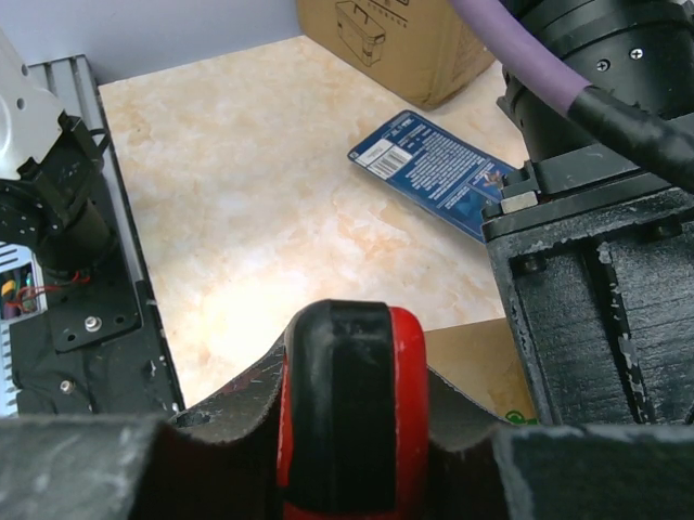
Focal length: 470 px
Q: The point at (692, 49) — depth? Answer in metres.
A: The depth is 0.138 metres.
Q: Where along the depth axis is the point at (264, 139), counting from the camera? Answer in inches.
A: About 21.2 inches.
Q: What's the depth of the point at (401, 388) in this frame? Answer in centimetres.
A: I'd estimate 7.7 centimetres.
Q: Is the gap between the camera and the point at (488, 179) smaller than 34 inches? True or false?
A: True.
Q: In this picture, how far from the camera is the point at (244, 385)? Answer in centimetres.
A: About 9.7 centimetres.
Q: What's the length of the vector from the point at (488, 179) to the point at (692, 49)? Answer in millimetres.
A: It comes to 334 millimetres.
